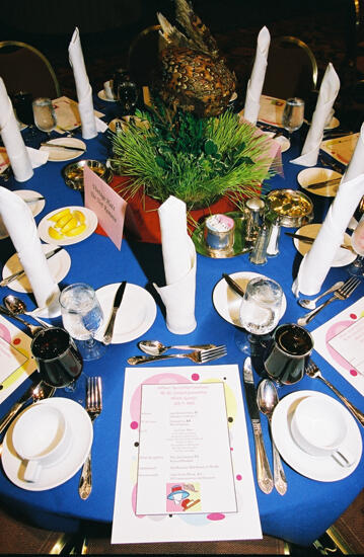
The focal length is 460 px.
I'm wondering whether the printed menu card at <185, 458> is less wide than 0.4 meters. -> Yes
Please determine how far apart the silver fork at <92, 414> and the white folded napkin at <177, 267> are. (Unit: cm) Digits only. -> 26.4
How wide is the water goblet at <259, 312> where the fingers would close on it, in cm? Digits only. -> 6.7
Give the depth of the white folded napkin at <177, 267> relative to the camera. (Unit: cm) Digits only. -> 72.9
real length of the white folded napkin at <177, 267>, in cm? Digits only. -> 22.0
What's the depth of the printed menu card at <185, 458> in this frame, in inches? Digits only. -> 26.3
